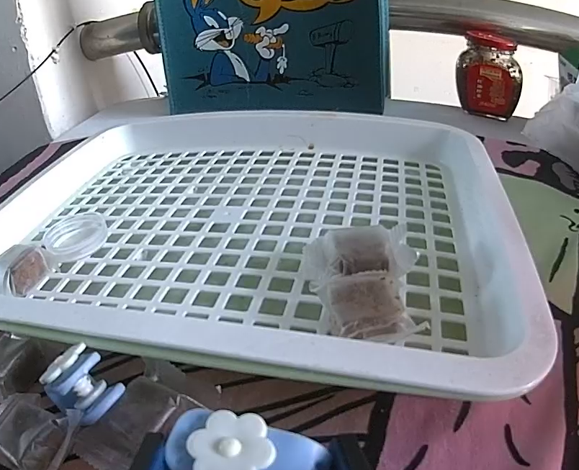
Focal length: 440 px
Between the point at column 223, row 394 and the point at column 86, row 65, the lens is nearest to the point at column 223, row 394.
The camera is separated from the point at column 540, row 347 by 13 cm.
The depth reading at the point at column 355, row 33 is 44 cm.
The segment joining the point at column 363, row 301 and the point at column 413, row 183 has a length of 15 cm.
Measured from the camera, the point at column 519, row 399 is 15 cm away.
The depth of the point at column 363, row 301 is 16 cm.
